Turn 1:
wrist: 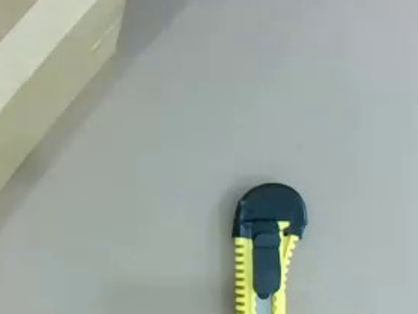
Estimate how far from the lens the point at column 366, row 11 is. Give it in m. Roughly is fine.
0.32
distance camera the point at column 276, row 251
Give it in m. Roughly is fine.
0.26
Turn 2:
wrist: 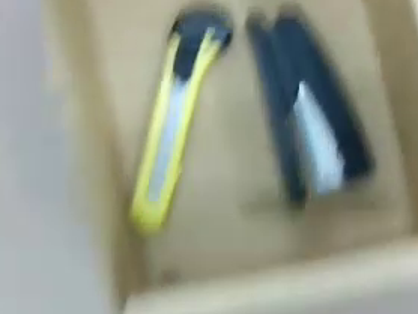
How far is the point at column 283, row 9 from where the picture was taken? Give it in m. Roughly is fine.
0.34
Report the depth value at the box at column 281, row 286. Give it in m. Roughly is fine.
0.26
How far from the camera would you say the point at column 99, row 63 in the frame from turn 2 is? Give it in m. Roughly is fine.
0.34
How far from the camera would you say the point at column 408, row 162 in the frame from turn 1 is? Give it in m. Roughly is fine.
0.30
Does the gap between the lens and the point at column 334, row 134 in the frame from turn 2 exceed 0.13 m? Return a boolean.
True
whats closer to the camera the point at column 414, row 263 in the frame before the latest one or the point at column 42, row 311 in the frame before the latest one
point at column 42, row 311 in the frame before the latest one
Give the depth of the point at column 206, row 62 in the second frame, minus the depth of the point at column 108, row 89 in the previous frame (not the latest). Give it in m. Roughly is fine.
0.07
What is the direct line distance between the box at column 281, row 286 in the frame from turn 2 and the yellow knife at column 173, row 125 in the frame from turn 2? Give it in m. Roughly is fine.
0.13
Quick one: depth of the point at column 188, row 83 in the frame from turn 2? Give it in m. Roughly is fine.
0.34
